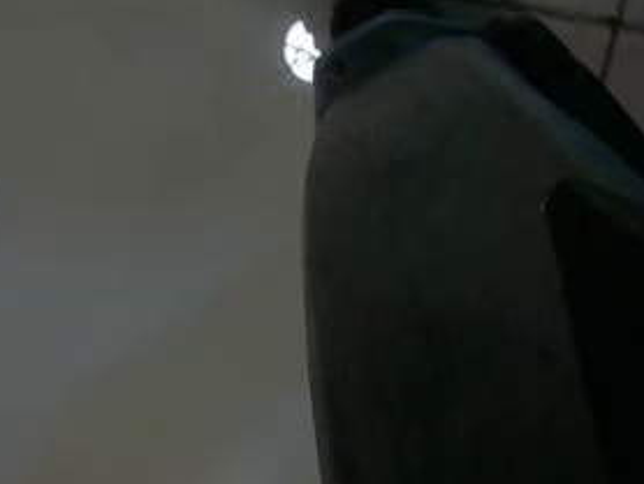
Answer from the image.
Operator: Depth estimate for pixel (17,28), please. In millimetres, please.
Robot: 616 mm
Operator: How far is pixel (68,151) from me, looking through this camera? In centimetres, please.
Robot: 64.8 cm
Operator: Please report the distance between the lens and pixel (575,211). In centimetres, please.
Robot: 10.7 cm
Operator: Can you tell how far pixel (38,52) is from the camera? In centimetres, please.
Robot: 62.2 cm
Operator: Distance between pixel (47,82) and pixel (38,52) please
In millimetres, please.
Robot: 22 mm
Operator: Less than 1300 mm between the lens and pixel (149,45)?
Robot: yes
